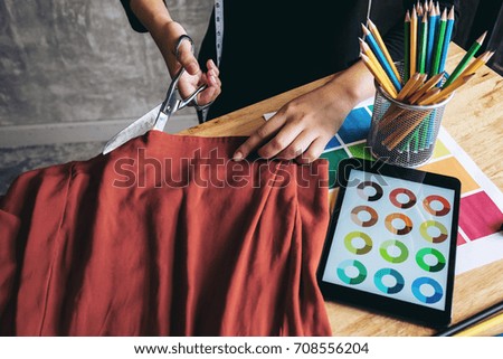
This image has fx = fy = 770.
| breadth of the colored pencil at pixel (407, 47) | 0.006 m |
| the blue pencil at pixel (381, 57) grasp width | 0.007 m |
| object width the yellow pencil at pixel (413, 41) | 0.006 m |
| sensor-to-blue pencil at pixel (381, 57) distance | 0.817 m |
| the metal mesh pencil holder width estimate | 0.084 m |
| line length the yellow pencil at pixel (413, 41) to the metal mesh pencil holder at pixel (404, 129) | 0.094 m |
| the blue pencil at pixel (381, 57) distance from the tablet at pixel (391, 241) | 0.194 m |
